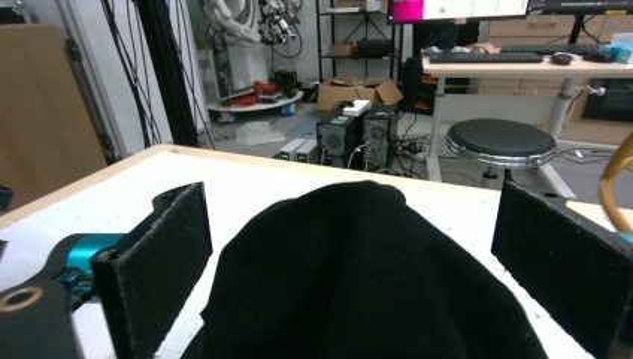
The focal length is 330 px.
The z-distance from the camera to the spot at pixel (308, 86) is 3.23 meters.
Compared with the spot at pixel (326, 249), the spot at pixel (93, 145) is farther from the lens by 1.57 meters.
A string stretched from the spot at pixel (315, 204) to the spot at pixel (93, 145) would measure 1.97 meters.
